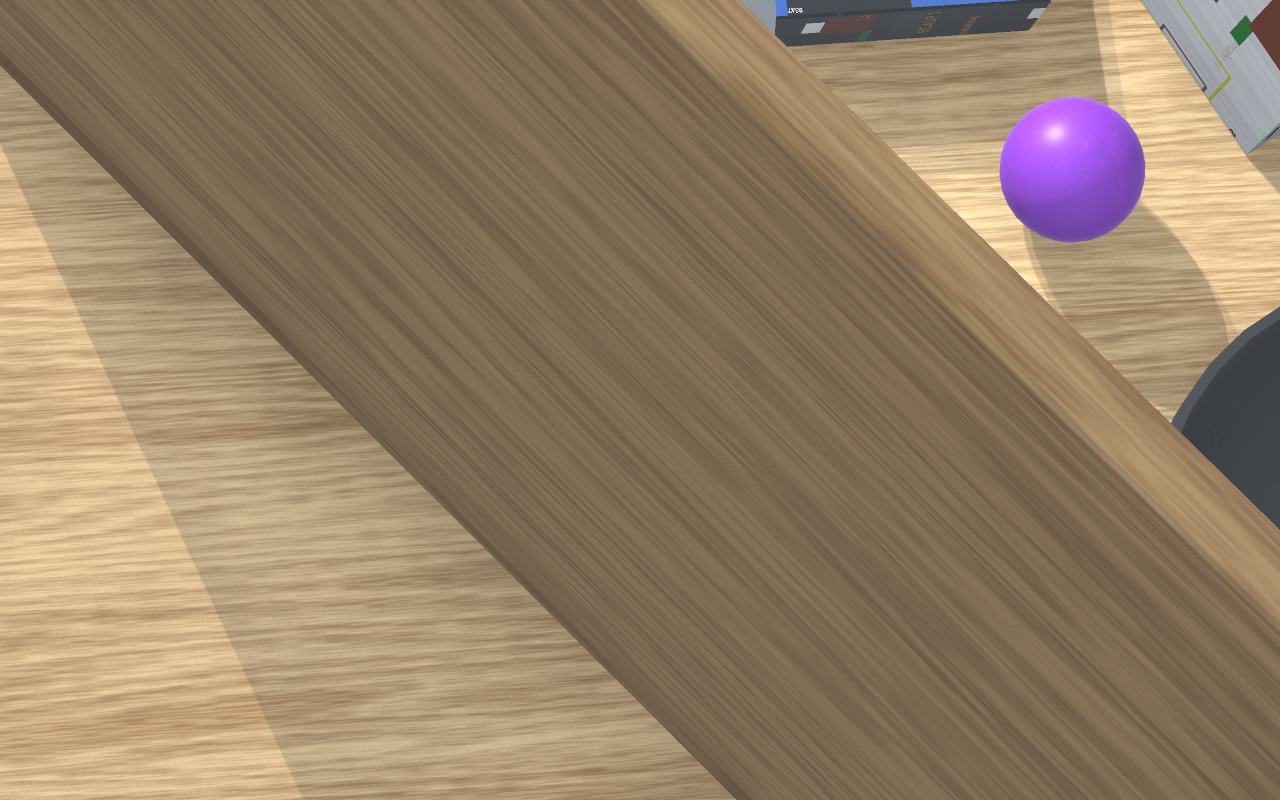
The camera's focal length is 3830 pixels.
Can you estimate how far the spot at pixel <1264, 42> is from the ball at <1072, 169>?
They're about 2.6 in apart.
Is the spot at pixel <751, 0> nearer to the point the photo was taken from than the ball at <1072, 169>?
Yes
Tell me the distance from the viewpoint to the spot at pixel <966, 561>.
Estimated at 30.9 in.
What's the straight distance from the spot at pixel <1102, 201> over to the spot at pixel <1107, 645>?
Just about 14.6 in.
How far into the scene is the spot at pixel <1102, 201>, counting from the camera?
Around 43.7 in.
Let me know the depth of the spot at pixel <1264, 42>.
That's 43.7 in.
